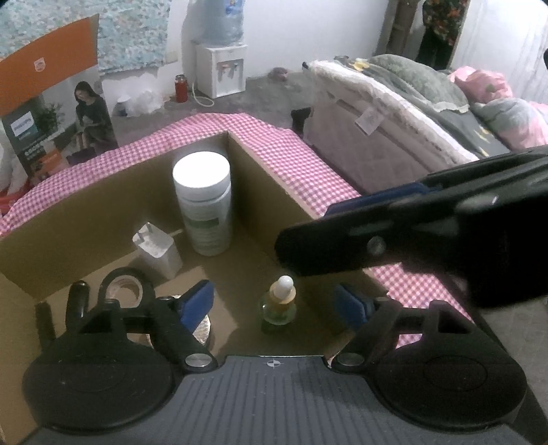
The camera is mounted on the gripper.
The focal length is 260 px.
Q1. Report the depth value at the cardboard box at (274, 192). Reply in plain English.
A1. The cardboard box at (274, 192) sits 8.6 inches from the camera.

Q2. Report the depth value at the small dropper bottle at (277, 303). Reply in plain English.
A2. The small dropper bottle at (277, 303) sits 7.0 inches from the camera.

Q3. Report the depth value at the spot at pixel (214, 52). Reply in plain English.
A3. The spot at pixel (214, 52) sits 49.4 inches from the camera.

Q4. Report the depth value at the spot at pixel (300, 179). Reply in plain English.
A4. The spot at pixel (300, 179) sits 14.1 inches from the camera.

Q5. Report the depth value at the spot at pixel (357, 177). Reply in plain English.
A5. The spot at pixel (357, 177) sits 27.2 inches from the camera.

